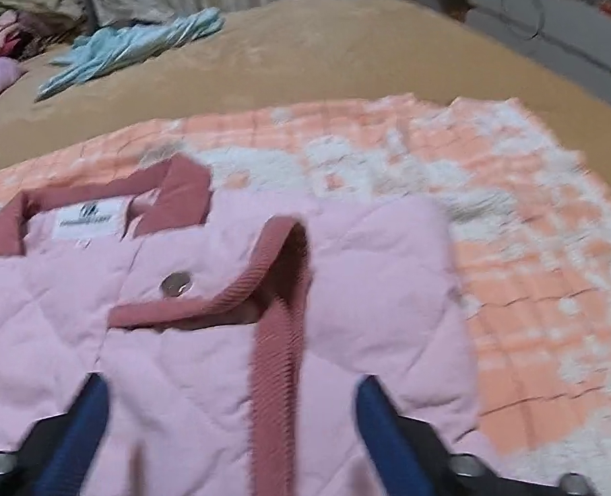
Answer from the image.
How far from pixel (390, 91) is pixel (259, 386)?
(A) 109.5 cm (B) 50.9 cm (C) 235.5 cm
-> (B) 50.9 cm
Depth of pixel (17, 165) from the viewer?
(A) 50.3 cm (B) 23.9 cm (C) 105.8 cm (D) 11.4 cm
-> (A) 50.3 cm
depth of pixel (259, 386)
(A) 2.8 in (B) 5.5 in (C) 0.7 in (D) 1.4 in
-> (B) 5.5 in
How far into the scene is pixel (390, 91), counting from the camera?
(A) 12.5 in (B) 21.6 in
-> (B) 21.6 in
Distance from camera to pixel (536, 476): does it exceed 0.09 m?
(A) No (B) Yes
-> (B) Yes
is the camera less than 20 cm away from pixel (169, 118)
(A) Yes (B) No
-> (B) No
